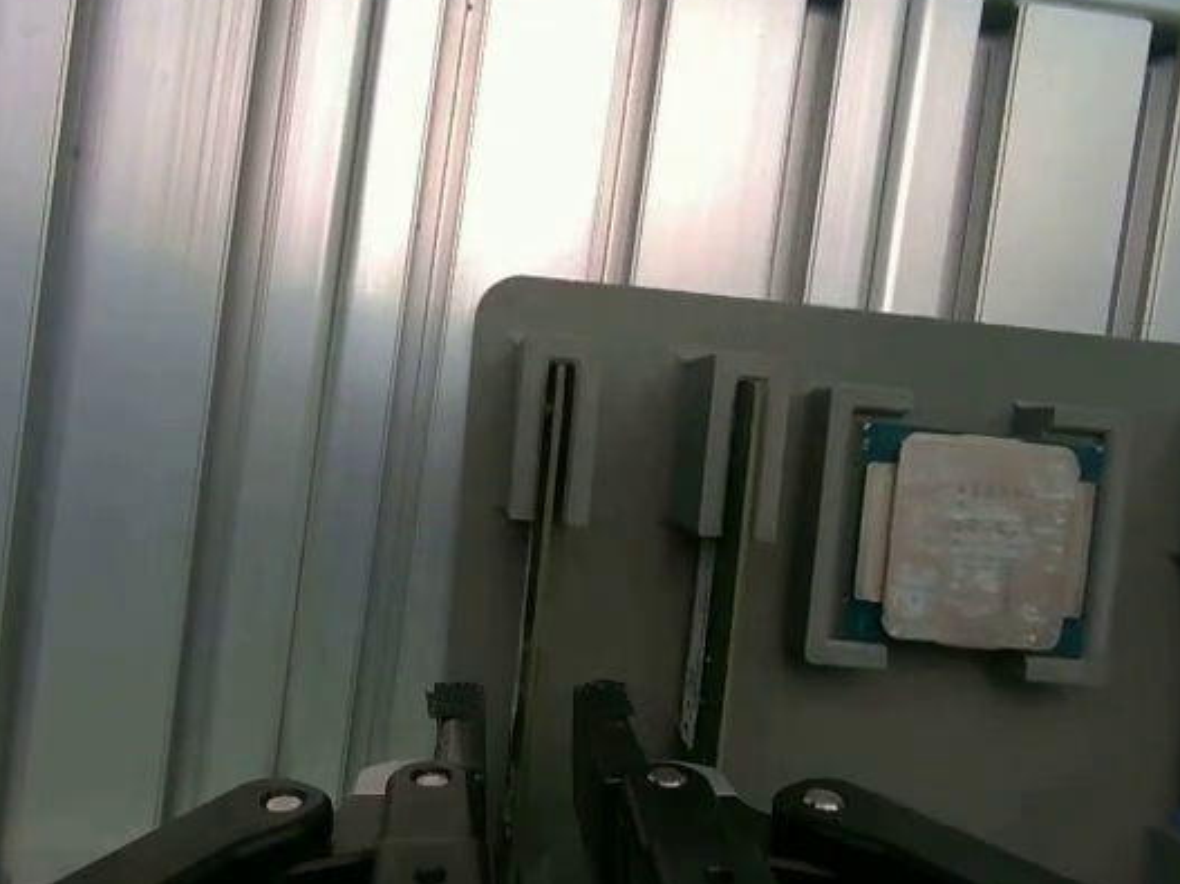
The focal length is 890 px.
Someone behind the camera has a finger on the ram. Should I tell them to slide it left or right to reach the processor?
Right.
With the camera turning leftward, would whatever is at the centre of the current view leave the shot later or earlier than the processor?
Later.
